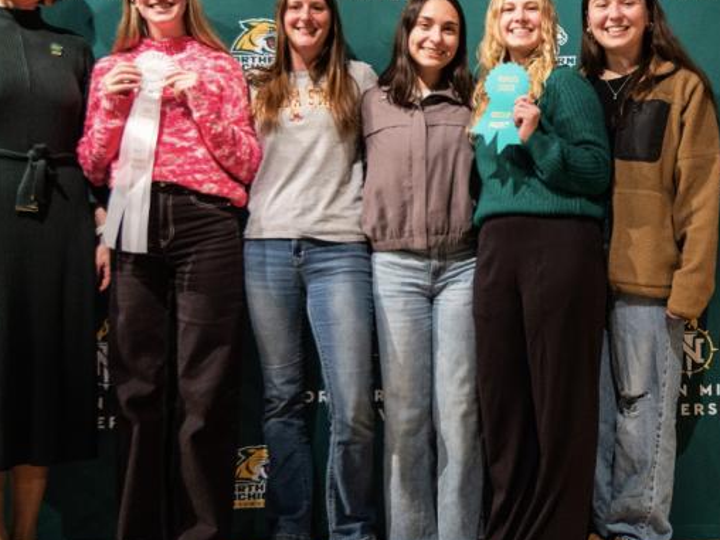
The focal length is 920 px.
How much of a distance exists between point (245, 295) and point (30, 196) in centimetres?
65

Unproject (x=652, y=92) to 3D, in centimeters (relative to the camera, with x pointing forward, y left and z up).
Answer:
(258, -84, 51)

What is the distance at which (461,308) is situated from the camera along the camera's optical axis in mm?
2594

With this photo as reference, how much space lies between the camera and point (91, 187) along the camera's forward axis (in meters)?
2.79

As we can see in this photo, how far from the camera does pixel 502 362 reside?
8.19 feet

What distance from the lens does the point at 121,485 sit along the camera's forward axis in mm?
2642

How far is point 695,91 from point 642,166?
0.27 meters

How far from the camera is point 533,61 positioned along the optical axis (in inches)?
99.6

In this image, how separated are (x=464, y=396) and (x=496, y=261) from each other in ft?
1.32

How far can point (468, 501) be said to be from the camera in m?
2.62

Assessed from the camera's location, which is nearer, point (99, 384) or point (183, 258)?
point (183, 258)

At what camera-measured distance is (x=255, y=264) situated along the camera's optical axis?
270cm

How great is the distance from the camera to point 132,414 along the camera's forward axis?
2.59 metres

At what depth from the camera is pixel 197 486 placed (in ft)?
8.53

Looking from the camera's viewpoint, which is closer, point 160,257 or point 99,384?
point 160,257

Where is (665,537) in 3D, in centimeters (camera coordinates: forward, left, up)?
(268, -88, -77)

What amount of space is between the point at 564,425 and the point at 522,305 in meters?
0.34

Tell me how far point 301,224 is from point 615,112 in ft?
3.17

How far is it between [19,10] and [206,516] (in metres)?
1.53

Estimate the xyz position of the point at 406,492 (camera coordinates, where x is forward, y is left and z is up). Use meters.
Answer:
(2.65, -0.13, -0.63)
